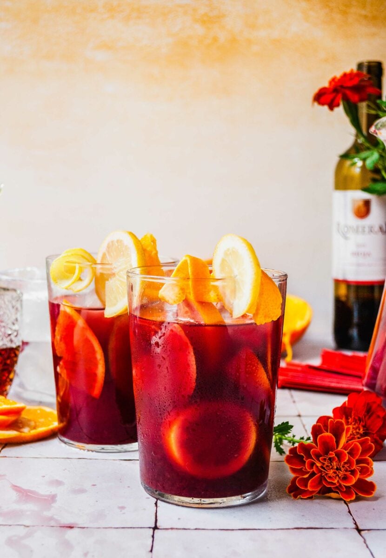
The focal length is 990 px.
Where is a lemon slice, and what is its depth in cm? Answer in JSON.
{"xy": [116, 269], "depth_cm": 58.8}
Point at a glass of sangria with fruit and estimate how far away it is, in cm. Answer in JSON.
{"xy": [205, 375], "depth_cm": 52.1}
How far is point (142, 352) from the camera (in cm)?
54.2
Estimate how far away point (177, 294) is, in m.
0.519
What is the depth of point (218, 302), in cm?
51.9
